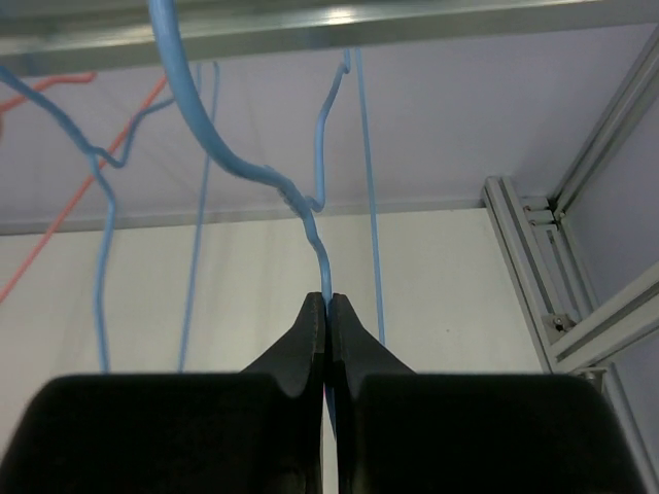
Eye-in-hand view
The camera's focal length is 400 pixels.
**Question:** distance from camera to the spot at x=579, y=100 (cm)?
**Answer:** 53.8 cm

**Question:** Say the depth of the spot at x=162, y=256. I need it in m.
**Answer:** 0.671 m

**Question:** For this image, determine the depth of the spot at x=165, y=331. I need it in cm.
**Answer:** 60.0 cm

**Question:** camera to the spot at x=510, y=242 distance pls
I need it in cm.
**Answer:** 60.7 cm

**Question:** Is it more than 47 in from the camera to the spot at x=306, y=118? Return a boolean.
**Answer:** False

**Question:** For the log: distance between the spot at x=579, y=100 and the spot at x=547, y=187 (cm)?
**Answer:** 17.9 cm

